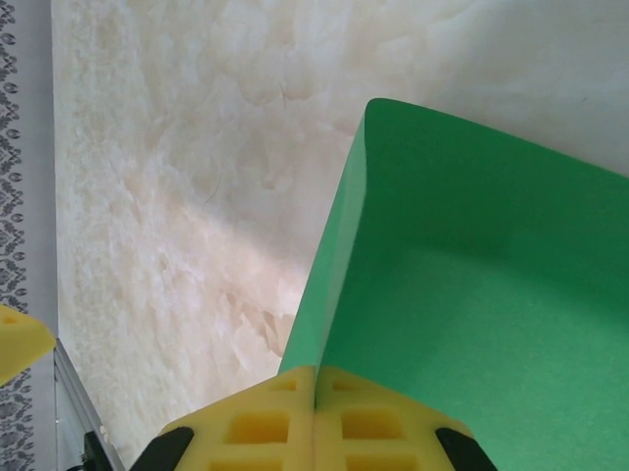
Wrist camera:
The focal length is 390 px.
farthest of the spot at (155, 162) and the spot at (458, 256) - the spot at (155, 162)
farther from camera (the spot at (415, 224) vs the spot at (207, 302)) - the spot at (207, 302)
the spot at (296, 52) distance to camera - 17.2 centimeters
